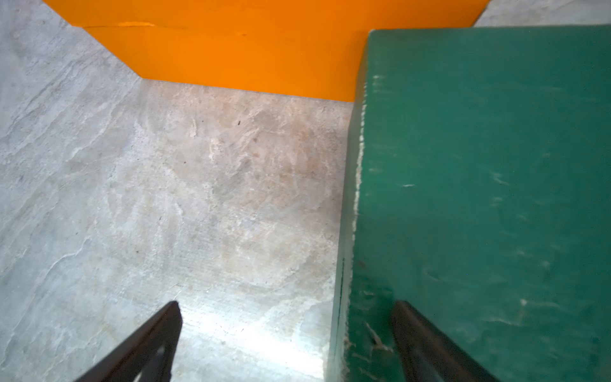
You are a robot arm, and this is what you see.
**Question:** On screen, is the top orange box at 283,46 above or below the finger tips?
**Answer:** The top orange box at 283,46 appears above the finger tips in the photo.

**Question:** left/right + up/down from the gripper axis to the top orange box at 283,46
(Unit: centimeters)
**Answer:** Go 0.9 cm to the left and 10.9 cm up.

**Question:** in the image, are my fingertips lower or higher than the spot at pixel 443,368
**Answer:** In the image, the fingertips appear higher than the spot at pixel 443,368.

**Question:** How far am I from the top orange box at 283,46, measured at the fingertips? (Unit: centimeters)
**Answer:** Looks like 18.4 cm.

